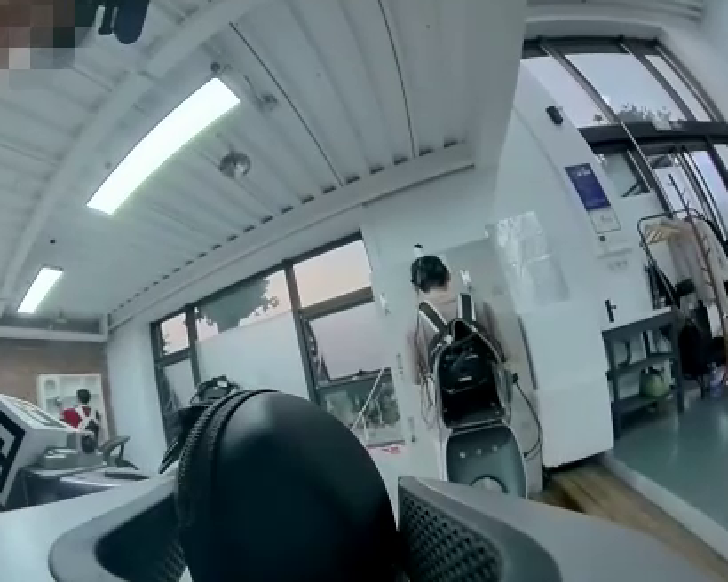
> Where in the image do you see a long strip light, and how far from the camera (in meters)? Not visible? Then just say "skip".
<164, 139>, 1.1m
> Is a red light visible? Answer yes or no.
no
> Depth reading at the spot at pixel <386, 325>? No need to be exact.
2.0m
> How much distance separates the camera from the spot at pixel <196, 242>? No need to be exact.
2.6m
